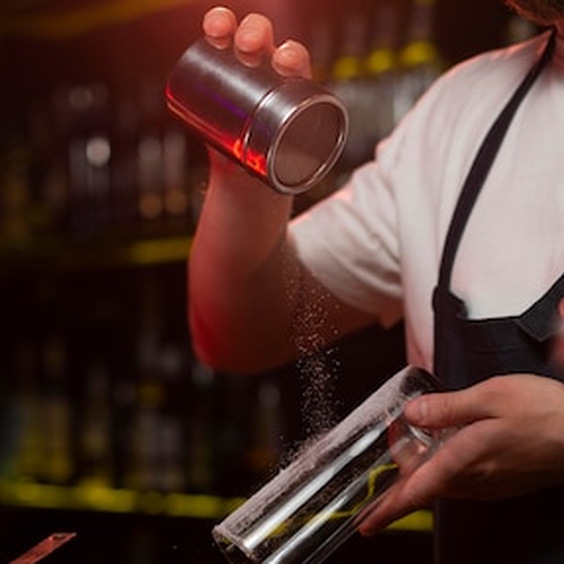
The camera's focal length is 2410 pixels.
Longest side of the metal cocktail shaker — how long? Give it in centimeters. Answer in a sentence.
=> It measures roughly 10 cm.
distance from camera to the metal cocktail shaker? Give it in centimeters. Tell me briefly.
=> Estimated at 121 cm.
